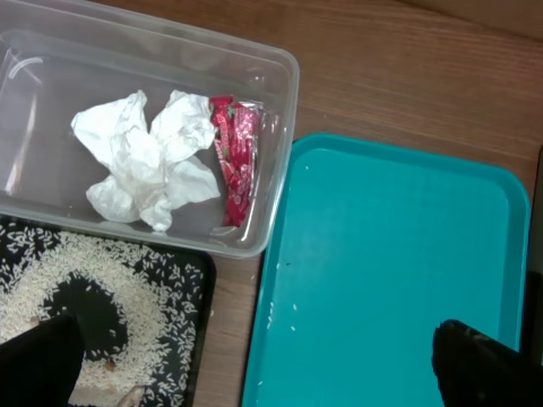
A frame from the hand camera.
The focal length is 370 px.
Can you tell how far the spot at pixel 71,55 is from the camera?
[A] 83.8 inches
[B] 47.5 inches
[C] 15.3 inches
[D] 26.9 inches
=> C
Let me know the depth of the spot at pixel 466,317.
[A] 16.9 inches
[B] 8.2 inches
[C] 35.1 inches
=> A
How far away does the spot at pixel 412,327 sit from the point where this was shot?
[A] 34.6 inches
[B] 16.5 inches
=> B
what is distance of the spot at pixel 506,185 to the camera
[A] 9.5 inches
[B] 17.7 inches
[C] 33.0 inches
[D] 5.1 inches
=> B
